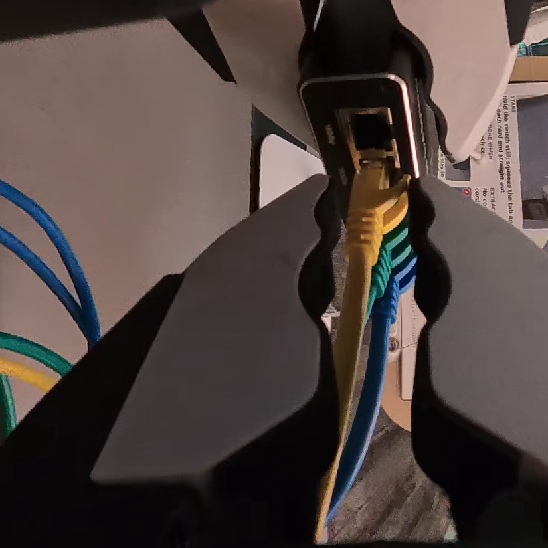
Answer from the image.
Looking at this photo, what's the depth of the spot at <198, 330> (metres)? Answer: The depth is 0.09 m.
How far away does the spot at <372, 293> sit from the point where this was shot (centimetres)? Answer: 14 cm or so.
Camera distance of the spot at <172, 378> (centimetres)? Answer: Approximately 8 cm.
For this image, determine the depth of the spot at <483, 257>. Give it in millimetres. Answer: Somewhere near 93 mm.
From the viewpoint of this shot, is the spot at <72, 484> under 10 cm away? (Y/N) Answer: Y
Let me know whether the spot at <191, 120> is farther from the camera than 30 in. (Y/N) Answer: N
